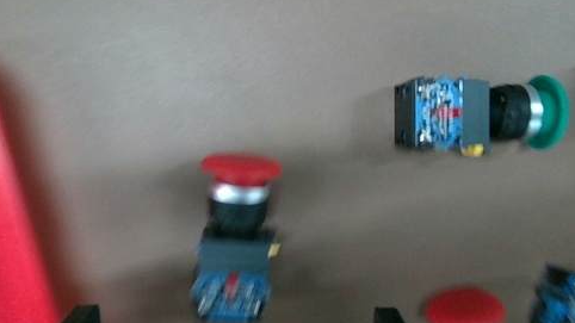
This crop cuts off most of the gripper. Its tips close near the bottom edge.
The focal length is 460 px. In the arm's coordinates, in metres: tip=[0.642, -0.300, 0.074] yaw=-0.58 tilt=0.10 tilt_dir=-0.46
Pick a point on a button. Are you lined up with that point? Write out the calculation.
Button: pixel (237, 238)
Going straight down, the gripper lands at: (233, 263)
Gap right in the picture ≈ 0.002 m
Gap up in the picture ≈ 0.011 m
Picture right, in the arm's axes = (cos(yaw), sin(yaw)) = (cos(-0.58), sin(-0.58)) = (0.836, -0.548)
Picture up, in the arm's axes = (-sin(yaw), cos(yaw)) = (0.548, 0.836)
Move = gap right × picture right + gap up × picture up = 0.002 × (0.836, -0.548) + 0.011 × (0.548, 0.836) = (0.008, 0.008) m
New position = tip + move = (0.642, -0.300) + (0.008, 0.008) = (0.650, -0.292) m
Length of the move = √(0.008² + 0.008²) = 0.011 m
Lined up (within 0.02 m)? 0.011 < 0.02, so yes
